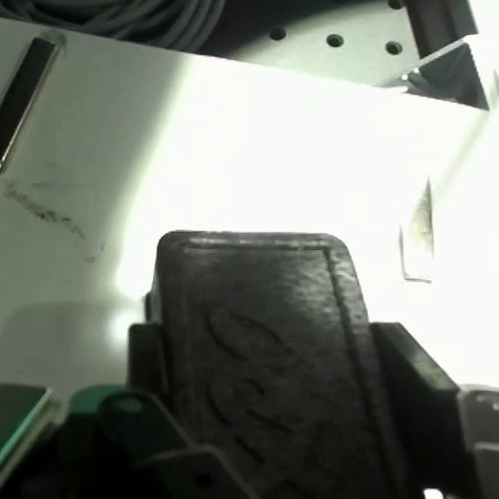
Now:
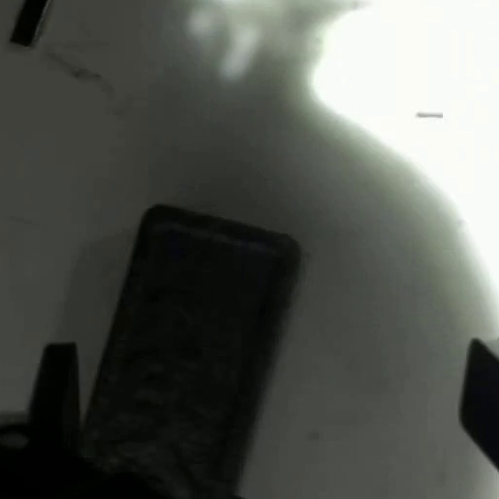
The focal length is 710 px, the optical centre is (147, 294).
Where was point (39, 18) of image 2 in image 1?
[1, 157]
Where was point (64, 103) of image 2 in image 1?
[26, 245]
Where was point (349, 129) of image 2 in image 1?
hidden
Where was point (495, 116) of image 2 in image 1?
[482, 285]
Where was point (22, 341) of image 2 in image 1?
out of view
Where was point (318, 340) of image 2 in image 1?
out of view
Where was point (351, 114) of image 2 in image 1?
hidden
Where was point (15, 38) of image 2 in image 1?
out of view
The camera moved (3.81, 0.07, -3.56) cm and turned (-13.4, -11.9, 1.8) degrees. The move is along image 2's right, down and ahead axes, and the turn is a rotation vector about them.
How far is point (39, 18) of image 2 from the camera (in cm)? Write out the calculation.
Match in image 1: (1, 157)
Lens distortion: small
Corrected for the turn = (1, 157) rotated by (13.4, 11.9, -1.8) degrees = (139, -19)
Disparity in x = 139 - 39 = 100 px
Pixels from centre = 139 - 147 = -8 px
Depth = (focal length * move right - pixels from centre * move ahead) / disparity = (710 * 3.81 - (-8) * (-3.56)) / 100 = (2705.1 - 28.48) / 100 = 2676.62 / 100 = 26.8 cm
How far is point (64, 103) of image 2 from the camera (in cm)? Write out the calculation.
Match in image 1: (26, 245)
Lens distortion: small
Corrected for the turn = (26, 245) rotated by (13.4, 11.9, -1.8) degrees = (169, 75)
Disparity in x = 169 - 64 = 105 px
Pixels from centre = 169 - 147 = 22 px
Depth = (focal length * move right - pixels from centre * move ahead) / disparity = (710 * 3.81 - 22 * (-3.56)) / 105 = (2705.1 - (-78.32)) / 105 = 2783.42 / 105 = 26.5 cm
